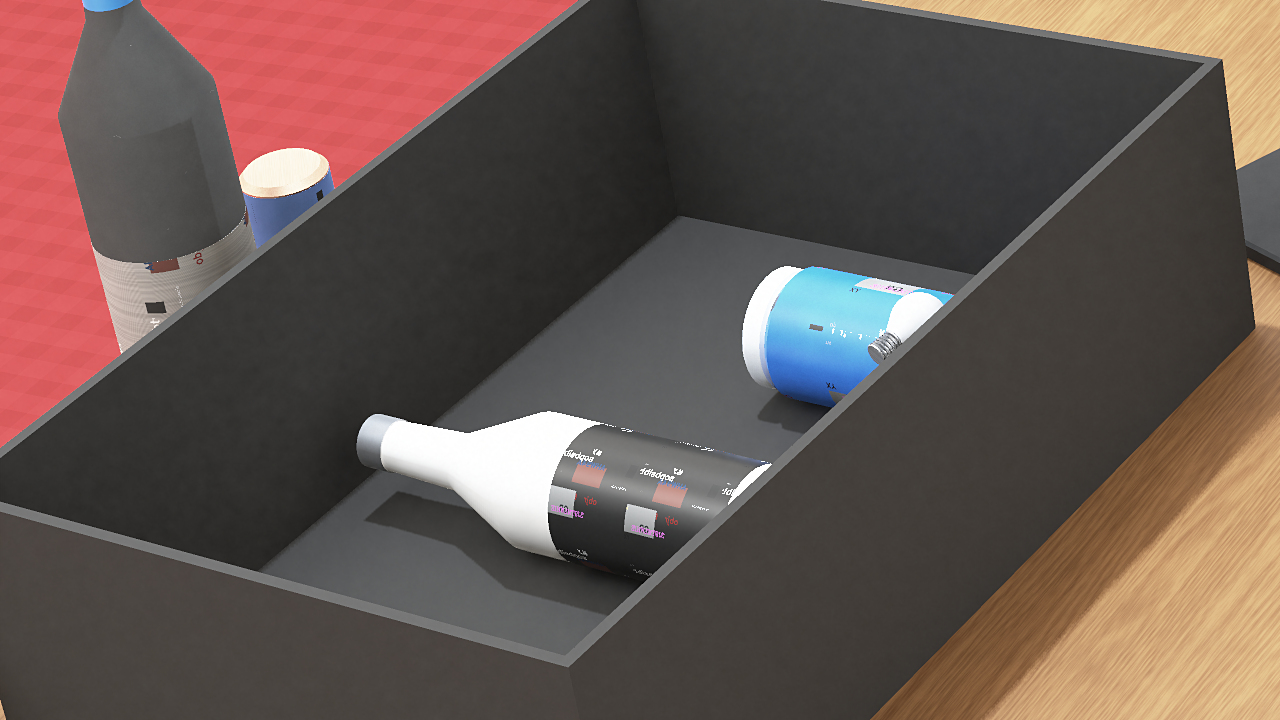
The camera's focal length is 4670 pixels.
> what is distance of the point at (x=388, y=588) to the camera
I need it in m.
About 2.51 m
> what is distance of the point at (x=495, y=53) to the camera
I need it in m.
About 5.05 m
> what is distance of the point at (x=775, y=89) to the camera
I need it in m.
About 2.71 m
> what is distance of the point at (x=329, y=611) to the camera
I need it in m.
About 2.20 m
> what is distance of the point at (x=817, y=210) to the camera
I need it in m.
About 2.74 m
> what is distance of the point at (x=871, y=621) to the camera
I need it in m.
About 2.32 m
